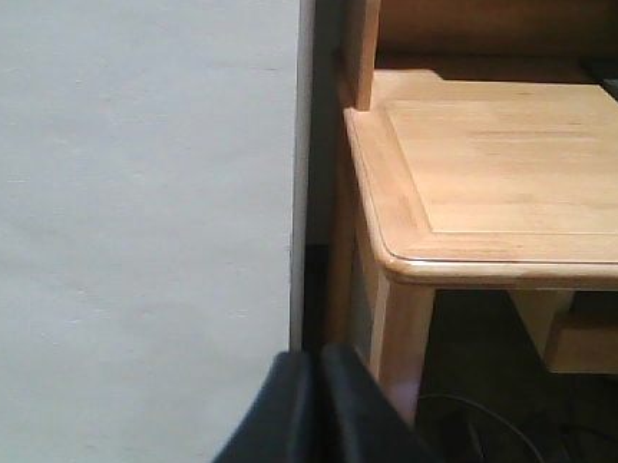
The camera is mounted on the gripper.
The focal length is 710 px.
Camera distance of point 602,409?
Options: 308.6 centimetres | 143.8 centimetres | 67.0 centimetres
143.8 centimetres
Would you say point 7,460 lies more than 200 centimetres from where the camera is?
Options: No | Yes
No
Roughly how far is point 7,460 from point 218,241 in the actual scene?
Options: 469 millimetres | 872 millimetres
469 millimetres
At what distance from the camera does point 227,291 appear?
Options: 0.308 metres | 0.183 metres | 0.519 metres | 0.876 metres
0.876 metres
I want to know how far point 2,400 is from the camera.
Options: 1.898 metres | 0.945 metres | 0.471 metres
0.945 metres
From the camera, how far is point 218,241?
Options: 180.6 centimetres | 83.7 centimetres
83.7 centimetres
